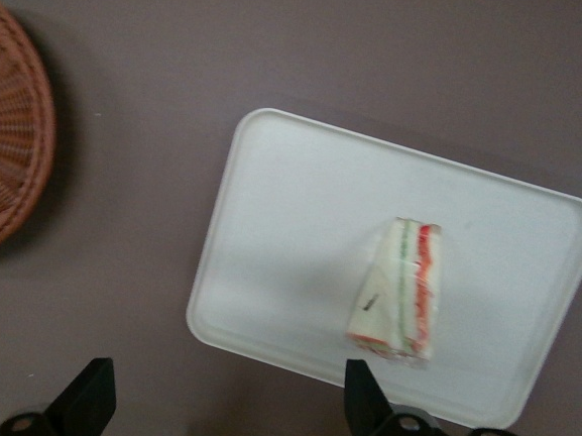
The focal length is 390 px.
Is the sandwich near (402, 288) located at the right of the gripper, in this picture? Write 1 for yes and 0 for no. 1
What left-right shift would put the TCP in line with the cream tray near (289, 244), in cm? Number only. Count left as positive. -4.4
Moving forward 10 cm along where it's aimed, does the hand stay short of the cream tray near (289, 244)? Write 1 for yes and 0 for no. 1
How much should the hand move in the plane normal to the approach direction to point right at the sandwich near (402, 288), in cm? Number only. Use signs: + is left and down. [-15.7, 3.7]
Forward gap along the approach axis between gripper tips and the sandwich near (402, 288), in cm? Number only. 23.1
